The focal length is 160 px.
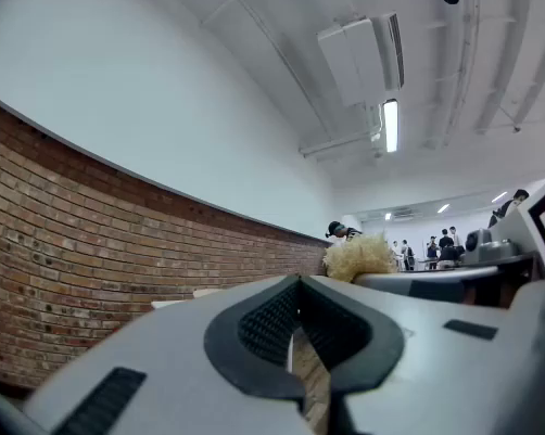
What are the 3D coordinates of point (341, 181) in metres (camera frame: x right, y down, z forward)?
(1.720, -0.882, 3.795)

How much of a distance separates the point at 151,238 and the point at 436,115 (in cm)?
415.4

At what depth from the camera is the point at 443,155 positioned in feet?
7.741

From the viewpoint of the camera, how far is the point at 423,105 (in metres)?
1.607

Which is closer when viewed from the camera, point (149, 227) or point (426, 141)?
point (149, 227)

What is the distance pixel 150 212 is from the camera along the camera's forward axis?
38.49 inches

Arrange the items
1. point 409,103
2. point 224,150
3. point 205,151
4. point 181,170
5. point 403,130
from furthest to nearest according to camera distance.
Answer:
point 403,130
point 409,103
point 224,150
point 205,151
point 181,170

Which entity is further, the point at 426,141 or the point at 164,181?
the point at 426,141

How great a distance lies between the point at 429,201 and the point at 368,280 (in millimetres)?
4115

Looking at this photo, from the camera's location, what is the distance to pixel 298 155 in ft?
8.215

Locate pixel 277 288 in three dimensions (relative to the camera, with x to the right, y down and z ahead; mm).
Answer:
(2, 42, 97)

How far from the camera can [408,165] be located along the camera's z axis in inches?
112.77

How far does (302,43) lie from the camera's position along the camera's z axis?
4.170 ft

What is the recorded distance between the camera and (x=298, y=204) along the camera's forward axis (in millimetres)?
2344

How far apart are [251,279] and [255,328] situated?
1718 mm

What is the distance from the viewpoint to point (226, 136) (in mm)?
1346

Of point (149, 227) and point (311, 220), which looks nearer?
point (149, 227)

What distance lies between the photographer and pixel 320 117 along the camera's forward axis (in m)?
2.231

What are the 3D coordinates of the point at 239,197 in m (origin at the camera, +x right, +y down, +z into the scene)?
(-0.295, -0.170, 1.449)

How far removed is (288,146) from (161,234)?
6.389 feet

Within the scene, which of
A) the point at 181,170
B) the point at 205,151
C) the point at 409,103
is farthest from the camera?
the point at 409,103

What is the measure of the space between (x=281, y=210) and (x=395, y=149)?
2337 mm

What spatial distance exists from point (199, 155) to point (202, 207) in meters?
0.410
